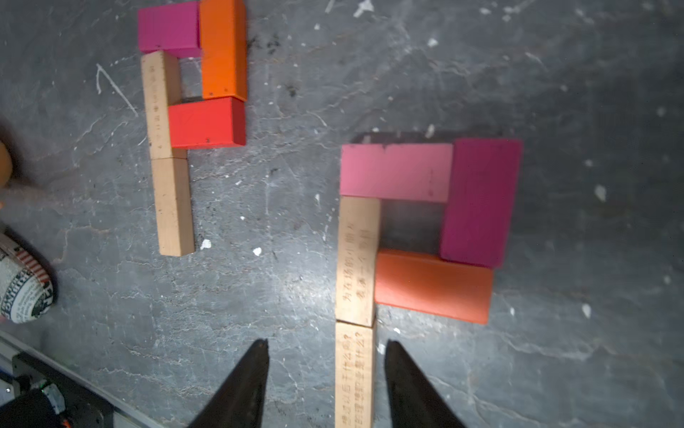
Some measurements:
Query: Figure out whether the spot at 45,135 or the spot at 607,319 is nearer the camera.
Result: The spot at 607,319
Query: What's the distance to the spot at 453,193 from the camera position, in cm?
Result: 12.6 centimetres
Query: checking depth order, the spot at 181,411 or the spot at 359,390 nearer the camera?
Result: The spot at 359,390
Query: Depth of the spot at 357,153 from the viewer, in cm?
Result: 14.0 centimetres
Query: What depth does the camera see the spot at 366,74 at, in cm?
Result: 14.8 centimetres
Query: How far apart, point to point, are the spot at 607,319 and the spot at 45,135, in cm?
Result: 49.8 centimetres
